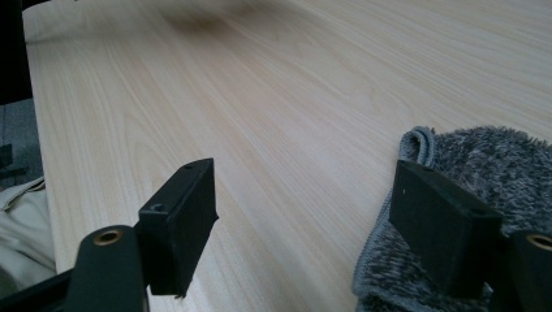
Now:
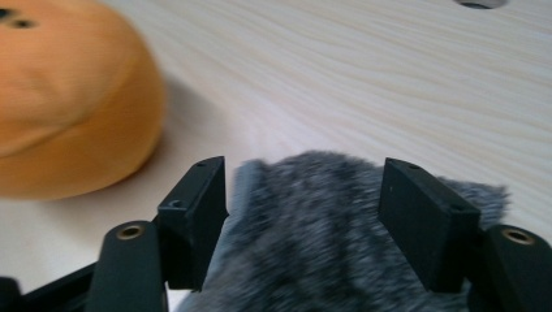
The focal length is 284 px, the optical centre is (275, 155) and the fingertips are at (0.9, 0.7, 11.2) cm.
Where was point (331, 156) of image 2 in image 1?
[511, 132]
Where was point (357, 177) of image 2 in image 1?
[540, 155]
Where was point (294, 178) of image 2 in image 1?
[475, 148]
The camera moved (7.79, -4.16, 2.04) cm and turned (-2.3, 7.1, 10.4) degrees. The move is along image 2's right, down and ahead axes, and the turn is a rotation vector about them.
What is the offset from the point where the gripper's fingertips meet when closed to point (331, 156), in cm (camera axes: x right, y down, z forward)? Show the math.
Match in image 1: (511, 132)
Lens distortion: small
Without the rotation = (511, 132) rotated by (2.3, -7.1, -10.4) degrees = (450, 87)
Parallax in x = 450 − 331 = 119 px
Pixels from centre = 450 − 275 = 175 px
Depth = (focal length × move right − pixels from centre × move ahead) / parallax = (284 × 7.79 − 175 × 2.04) / 119 = (2212.36 − 357) / 119 = 1855.36 / 119 = 15.6 cm
Right of the camera = (x − centre x) × depth / focal length = (331 − 275) × 15.6 / 284 = 3.1 cm
Down from the camera = (y − centre y) × depth / focal length = (156 − 155) × 15.6 / 284 = 0.1 cm
From the fingertips = (right, down, depth) − fingertips = (3.1, 0.1, 15.6) − (0.9, 0.7, 11.2) = (2.2, -0.6, 4.4) cm
If I closed now, would that point be between the fingertips? no
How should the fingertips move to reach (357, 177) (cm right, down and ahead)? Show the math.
Match in image 1: (540, 155)
Lens distortion: small
Without the rotation = (540, 155) rotated by (2.3, -7.1, -10.4) degrees = (477, 104)
Parallax in x = 477 − 357 = 120 px
Pixels from centre = 477 − 275 = 202 px
Depth = (focal length × move right − pixels from centre × move ahead) / parallax = (284 × 7.79 − 202 × 2.04) / 120 = (2212.36 − 412.08) / 120 = 1800.28 / 120 = 15.0 cm
Right of the camera = (x − centre x) × depth / focal length = (357 − 275) × 15.0 / 284 = 4.3 cm
Down from the camera = (y − centre y) × depth / focal length = (177 − 155) × 15.0 / 284 = 1.2 cm
From the fingertips = (right, down, depth) − fingertips = (4.3, 1.2, 15.0) − (0.9, 0.7, 11.2) = (3.4, 0.5, 3.8) cm
If I closed now, would that point be between the fingertips? no
